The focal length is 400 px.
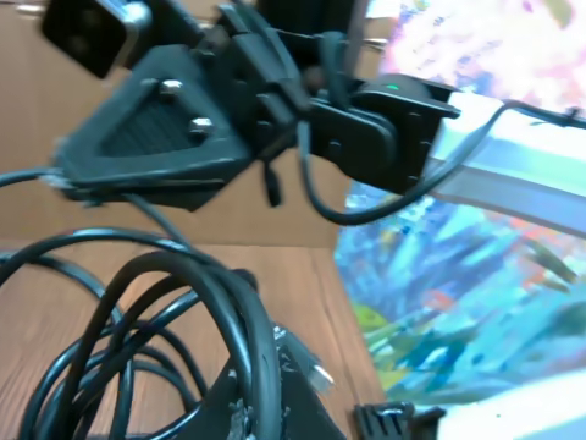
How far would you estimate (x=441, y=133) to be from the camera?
0.222 metres

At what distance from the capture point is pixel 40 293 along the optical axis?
67.0cm

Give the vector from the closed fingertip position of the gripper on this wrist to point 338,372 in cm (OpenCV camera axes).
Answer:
(7.8, 20.6, 53.4)

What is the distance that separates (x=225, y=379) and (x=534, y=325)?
1.369m

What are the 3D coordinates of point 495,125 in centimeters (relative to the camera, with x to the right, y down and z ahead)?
(11.1, -5.2, 22.4)

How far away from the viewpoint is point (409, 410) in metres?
0.557

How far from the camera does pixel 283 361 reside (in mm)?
80

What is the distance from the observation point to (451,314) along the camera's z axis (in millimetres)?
1122

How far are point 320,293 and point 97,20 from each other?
0.658 meters

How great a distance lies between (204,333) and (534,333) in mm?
1050

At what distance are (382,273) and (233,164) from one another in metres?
0.883

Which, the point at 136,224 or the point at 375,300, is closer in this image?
the point at 136,224

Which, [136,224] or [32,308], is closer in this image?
[32,308]

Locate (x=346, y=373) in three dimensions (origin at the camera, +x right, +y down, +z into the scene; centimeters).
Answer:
(8.3, 24.1, 62.9)

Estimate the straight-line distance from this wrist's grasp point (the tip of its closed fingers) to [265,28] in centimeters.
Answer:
15.5

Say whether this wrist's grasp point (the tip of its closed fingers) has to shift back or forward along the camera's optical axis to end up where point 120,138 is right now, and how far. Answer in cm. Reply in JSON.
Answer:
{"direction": "forward", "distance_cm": 5.5}

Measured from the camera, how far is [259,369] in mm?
73

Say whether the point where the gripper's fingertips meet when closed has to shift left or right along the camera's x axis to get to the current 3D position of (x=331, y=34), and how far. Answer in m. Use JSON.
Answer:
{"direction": "right", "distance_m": 0.028}

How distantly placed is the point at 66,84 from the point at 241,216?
0.401 meters

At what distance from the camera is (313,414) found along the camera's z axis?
0.061 metres

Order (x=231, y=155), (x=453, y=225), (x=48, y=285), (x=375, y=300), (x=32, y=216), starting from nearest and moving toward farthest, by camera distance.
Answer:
(x=231, y=155) < (x=48, y=285) < (x=32, y=216) < (x=453, y=225) < (x=375, y=300)

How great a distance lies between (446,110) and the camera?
0.702ft

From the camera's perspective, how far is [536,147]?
0.726 feet

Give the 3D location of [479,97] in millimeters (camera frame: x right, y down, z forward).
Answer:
(103, -68, 226)

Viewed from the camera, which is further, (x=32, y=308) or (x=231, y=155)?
(x=32, y=308)

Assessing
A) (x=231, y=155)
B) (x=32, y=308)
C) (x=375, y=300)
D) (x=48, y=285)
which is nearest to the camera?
(x=231, y=155)

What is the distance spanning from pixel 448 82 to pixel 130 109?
74.3 centimetres
